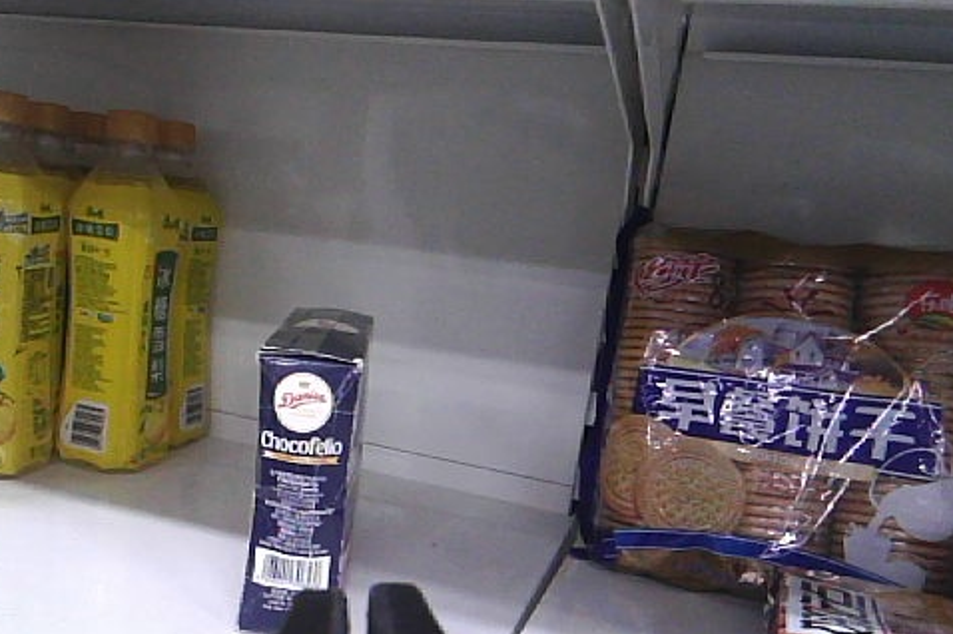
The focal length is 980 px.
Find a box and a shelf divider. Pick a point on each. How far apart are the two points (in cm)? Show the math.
Box: at (304, 475), depth ~ 38.6 cm
Shelf divider: at (623, 84), depth ~ 47.8 cm
Offset in the image plane ~ 23.7 cm
Depth offset = 47.8 - 38.6 = 9.2 cm
Straight-line distance = sqrt(offset in the image plane**2 + depth offset**2) = sqrt(23.7**2 + 9.2**2) = 25.4 cm
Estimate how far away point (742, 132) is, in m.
0.55
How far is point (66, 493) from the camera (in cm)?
55.5
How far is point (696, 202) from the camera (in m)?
0.57
